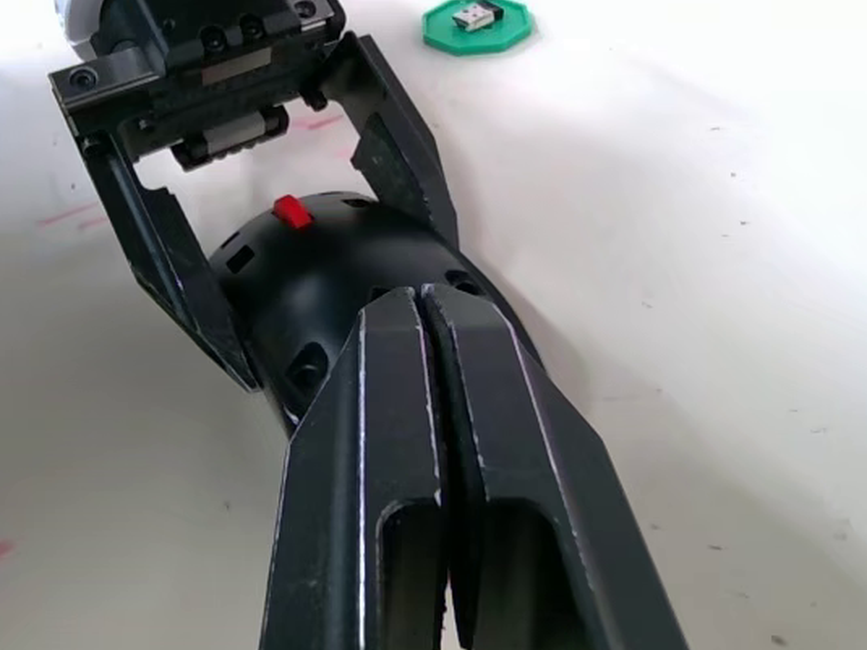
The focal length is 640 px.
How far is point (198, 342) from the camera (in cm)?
15.7
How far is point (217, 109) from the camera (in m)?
0.181
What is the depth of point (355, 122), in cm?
19.3
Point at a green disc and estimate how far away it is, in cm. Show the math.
Position in the image: (441, 33)
Endpoints: (423, 25), (532, 25)
Apparent span = 532 − 423 = 109 px
Actual span ≈ 4.6 cm
Distance from the camera = focal length × actual span / apparent span = 640 × 4.6 / 109 = 27.0 cm
